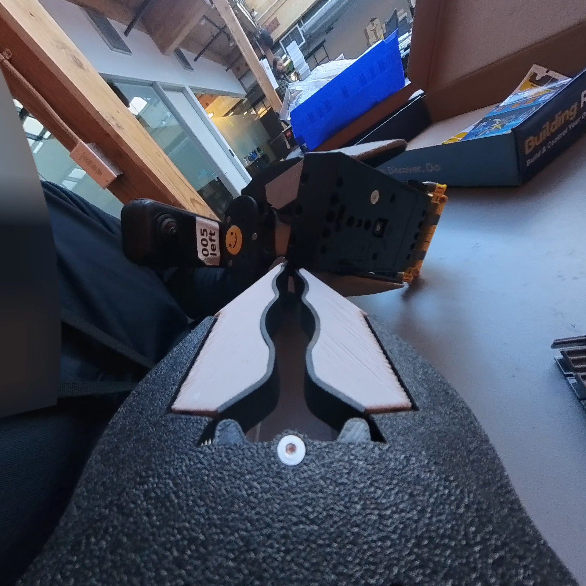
Prompt: Let me know whether the spot at <176, 95> is farther from the camera than 390 inches. Write 1 for yes and 0 for no.
Response: 0

Prompt: What's the camera-distance offset of the spot at <467, 22> beyond the spot at <387, 362>? In inches, please.
Response: Close to 12.9 inches.

Prompt: How much farther off is the spot at <77, 161> than the spot at <129, 215>? In inches, please.
Response: The spot at <77, 161> sits 22.4 inches further back.

